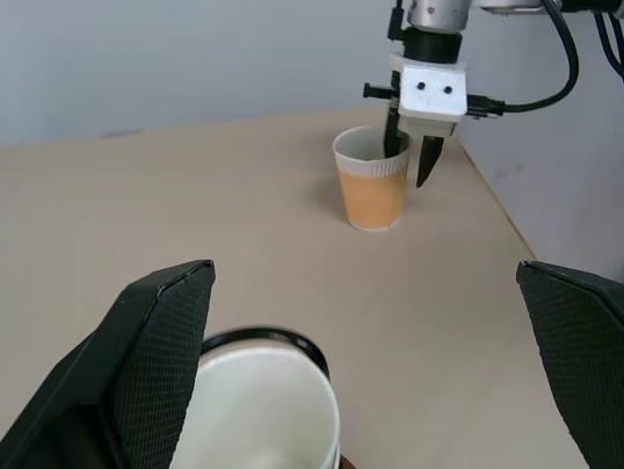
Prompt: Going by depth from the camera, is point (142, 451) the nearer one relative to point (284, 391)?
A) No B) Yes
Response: B) Yes

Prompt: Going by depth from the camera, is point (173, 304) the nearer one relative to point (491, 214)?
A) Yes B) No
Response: A) Yes

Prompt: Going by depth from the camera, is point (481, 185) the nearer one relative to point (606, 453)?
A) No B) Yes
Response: A) No

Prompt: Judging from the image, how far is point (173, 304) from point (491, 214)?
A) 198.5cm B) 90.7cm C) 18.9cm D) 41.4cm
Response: D) 41.4cm

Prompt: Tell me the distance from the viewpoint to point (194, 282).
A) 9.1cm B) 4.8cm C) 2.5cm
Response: A) 9.1cm

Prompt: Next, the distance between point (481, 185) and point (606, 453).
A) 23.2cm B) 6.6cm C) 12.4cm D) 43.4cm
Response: D) 43.4cm

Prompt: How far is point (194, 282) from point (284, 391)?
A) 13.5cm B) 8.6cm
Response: A) 13.5cm

